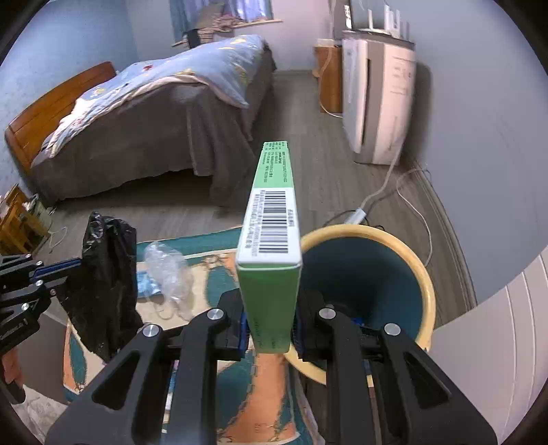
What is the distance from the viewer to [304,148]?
102.2 cm

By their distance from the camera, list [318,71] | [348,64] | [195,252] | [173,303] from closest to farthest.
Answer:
1. [173,303]
2. [195,252]
3. [348,64]
4. [318,71]

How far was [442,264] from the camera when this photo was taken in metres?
0.510

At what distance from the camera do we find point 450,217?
529 mm

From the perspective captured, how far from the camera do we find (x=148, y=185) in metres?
0.983

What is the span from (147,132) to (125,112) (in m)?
0.150

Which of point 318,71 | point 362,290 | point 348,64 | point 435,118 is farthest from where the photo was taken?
point 318,71

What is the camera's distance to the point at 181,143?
66.3 centimetres

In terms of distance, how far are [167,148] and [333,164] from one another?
707mm

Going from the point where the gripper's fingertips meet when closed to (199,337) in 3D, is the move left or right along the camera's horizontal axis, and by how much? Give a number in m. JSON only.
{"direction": "left", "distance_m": 0.027}

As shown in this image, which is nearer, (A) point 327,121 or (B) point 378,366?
(B) point 378,366

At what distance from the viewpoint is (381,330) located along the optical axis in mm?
66

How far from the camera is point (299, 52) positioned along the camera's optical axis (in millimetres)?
2195

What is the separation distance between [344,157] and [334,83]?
2.178 ft

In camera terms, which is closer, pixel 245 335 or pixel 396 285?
pixel 245 335

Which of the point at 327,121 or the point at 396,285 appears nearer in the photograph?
the point at 396,285

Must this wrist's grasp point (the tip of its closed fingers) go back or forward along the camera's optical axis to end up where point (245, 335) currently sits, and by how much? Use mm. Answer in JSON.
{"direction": "back", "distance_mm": 57}

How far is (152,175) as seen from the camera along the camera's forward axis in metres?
0.798

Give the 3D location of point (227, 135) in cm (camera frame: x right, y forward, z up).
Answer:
(-16.1, 70.7, 32.3)

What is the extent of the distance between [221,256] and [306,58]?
10.146 ft

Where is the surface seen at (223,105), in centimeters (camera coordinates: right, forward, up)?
(-16.8, 64.0, 41.2)

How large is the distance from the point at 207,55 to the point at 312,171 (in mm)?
685

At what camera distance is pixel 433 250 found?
0.550 m

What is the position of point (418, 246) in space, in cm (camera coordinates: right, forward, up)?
(49.1, 57.6, -7.7)

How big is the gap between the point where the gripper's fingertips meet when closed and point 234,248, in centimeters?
25.1

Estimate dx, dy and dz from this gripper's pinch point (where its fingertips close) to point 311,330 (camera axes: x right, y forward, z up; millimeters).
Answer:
(15, -56, -5)

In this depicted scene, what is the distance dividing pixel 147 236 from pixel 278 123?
40.52 inches
